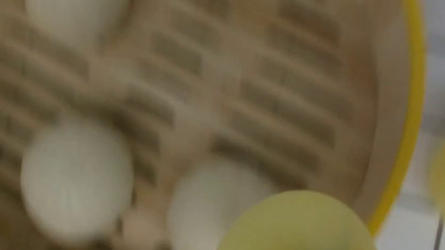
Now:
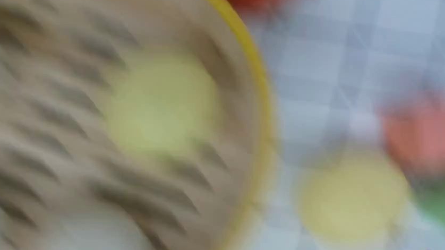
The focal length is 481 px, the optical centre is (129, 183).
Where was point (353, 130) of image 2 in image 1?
out of view
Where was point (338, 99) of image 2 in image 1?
out of view
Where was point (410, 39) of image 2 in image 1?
out of view
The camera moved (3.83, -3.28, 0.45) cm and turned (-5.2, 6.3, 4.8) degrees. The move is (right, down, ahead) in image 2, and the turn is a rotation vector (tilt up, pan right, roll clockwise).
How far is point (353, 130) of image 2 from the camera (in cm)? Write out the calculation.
Match in image 1: out of view, so can't triangulate
Depth by eye ≈ 27.5 cm
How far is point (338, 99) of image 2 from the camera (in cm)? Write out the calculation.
Match in image 1: out of view, so can't triangulate
Depth by eye ≈ 27.7 cm
